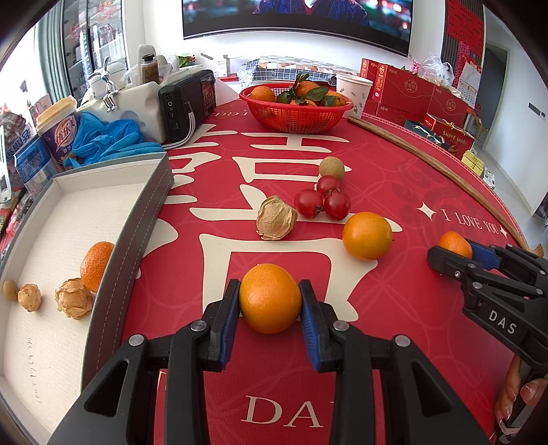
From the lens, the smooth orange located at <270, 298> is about 0.094m away.
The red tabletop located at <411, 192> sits 0.198m from the camera.
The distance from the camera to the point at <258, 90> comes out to 0.244m.
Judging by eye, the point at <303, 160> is 0.225m from the camera.
